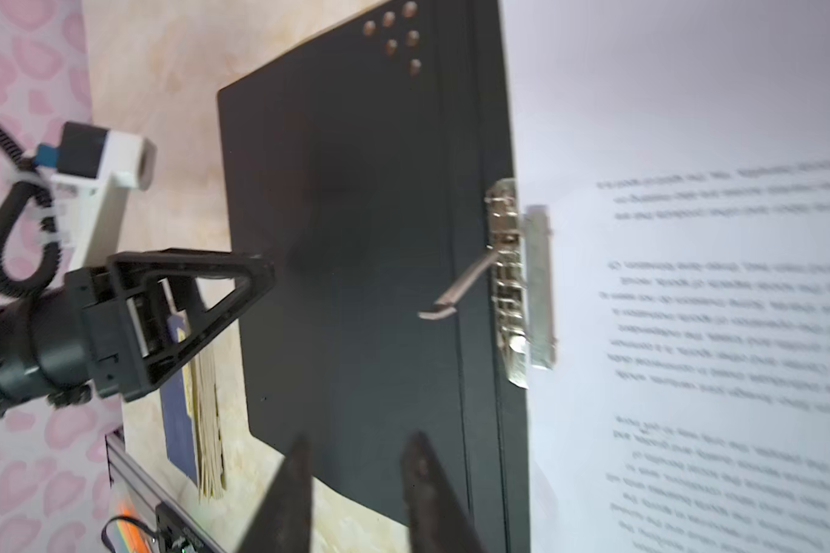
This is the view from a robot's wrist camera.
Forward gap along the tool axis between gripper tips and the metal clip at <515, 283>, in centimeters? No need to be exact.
Approximately 11 centimeters.

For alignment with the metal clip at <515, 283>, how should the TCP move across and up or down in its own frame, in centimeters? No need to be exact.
Right: 8 centimeters, down: 3 centimeters.

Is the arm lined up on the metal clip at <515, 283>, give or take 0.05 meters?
Nope

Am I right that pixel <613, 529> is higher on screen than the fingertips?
Nope.

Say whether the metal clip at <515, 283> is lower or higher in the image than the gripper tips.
Higher.

